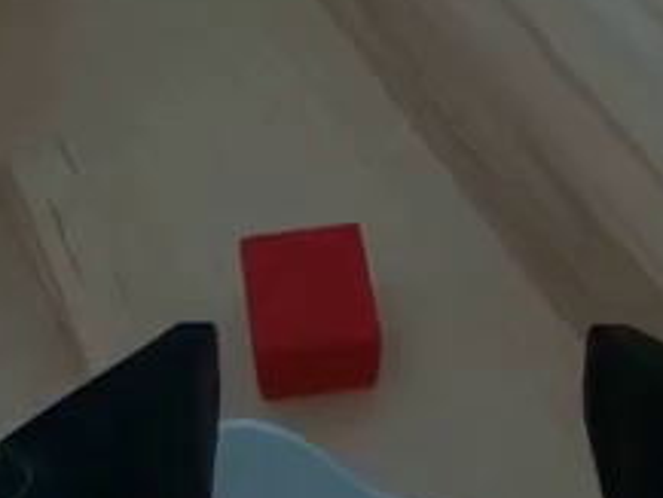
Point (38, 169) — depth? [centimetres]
27.8 centimetres
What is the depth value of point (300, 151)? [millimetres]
280 millimetres
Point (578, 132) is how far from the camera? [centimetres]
28.3 centimetres
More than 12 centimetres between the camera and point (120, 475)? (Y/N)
N
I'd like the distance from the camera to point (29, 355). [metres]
0.251 metres
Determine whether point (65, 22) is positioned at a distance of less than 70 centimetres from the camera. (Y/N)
Y
